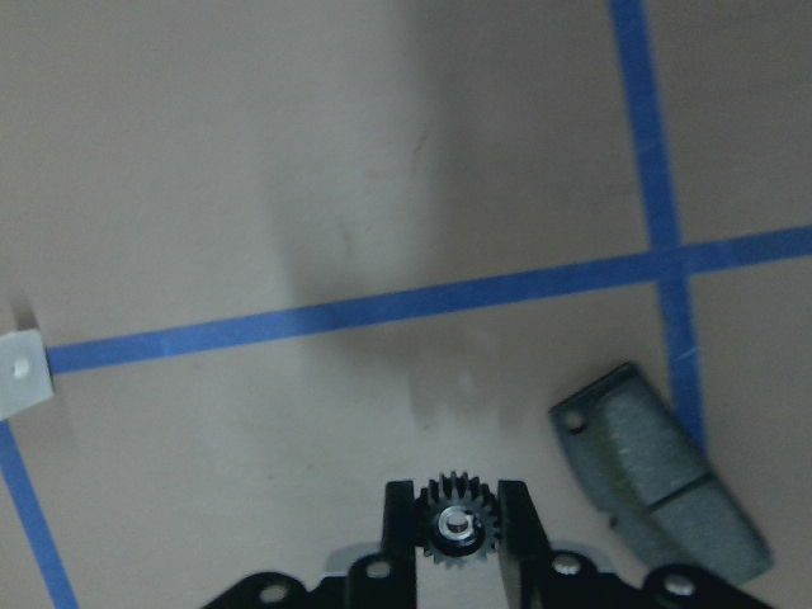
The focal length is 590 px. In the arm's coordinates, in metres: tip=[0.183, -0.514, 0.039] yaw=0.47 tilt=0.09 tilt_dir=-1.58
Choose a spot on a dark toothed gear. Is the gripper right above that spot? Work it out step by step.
Dark toothed gear: at (458, 520)
Going straight down, the gripper lands at: (455, 517)
Error right in the picture: about 0.001 m
Error up in the picture: about 0.004 m
Picture right, in the arm's axes = (cos(yaw), sin(yaw)) = (cos(0.47), sin(0.47)) = (0.892, 0.453)
Picture up, in the arm's axes = (-sin(yaw), cos(yaw)) = (-0.453, 0.892)
Move = error right * picture right + error up * picture up = 0.001 * (0.892, 0.453) + 0.004 * (-0.453, 0.892) = (-0.001, 0.004) m
New position = tip + move = (0.183, -0.514) + (-0.001, 0.004) = (0.182, -0.510) m
Distance to move = sqrt((-0.001)^2 + 0.004^2) = 0.004 m
Lined up (within 0.02 m)? 0.004 < 0.02, so yes
